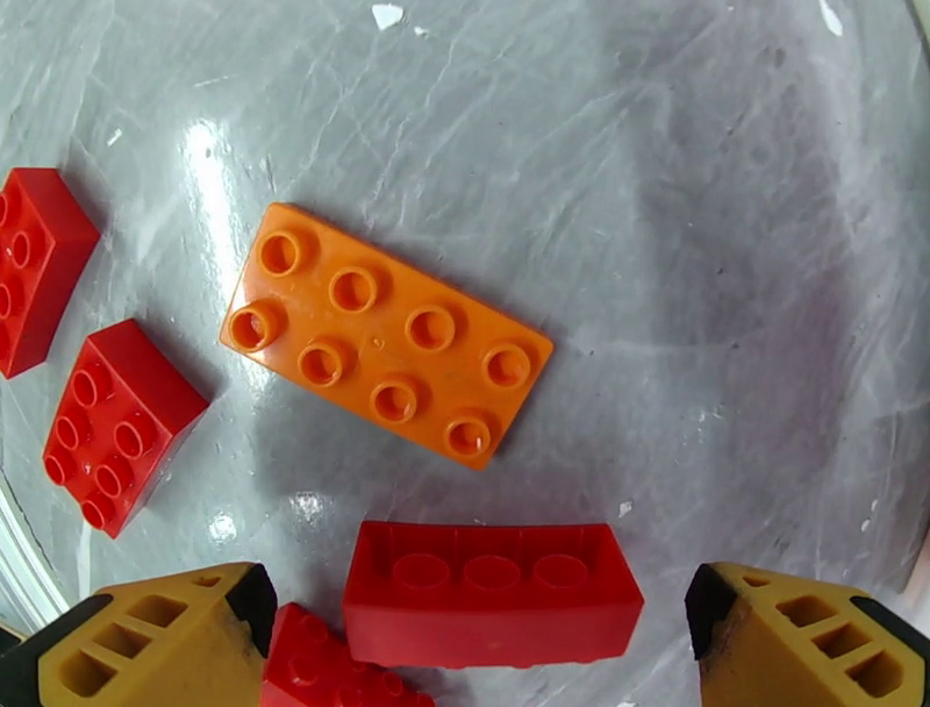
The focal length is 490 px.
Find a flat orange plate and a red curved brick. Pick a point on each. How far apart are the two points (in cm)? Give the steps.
Flat orange plate: pixel (383, 337), depth ~ 9.4 cm
Red curved brick: pixel (494, 594), depth ~ 9.2 cm
Offset in the image plane ~ 5.7 cm
Depth offset = 9.4 - 9.2 = 0.2 cm
Straight-line distance = sqrt(offset in the image plane**2 + depth offset**2) = sqrt(5.7**2 + 0.2**2) = 5.7 cm
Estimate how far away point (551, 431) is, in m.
0.112
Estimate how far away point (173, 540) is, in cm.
11.6
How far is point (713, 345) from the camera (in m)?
0.108
